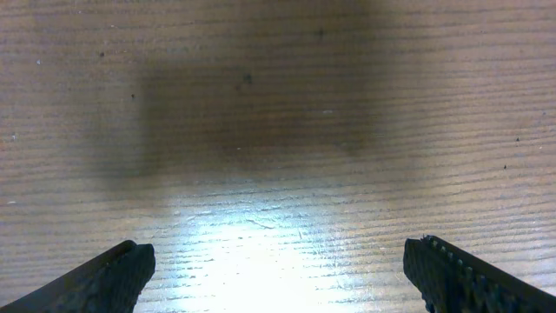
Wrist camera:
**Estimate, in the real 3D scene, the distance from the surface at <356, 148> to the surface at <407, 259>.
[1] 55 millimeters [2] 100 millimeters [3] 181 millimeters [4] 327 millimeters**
1

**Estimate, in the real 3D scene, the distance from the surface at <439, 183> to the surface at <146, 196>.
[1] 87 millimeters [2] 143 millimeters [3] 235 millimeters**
2

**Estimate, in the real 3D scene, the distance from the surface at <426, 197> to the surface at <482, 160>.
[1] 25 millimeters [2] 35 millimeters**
2

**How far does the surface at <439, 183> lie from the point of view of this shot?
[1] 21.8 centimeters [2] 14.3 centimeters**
2

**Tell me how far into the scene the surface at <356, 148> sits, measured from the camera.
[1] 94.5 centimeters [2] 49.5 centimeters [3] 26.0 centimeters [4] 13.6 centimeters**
4

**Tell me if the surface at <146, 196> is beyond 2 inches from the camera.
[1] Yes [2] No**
1

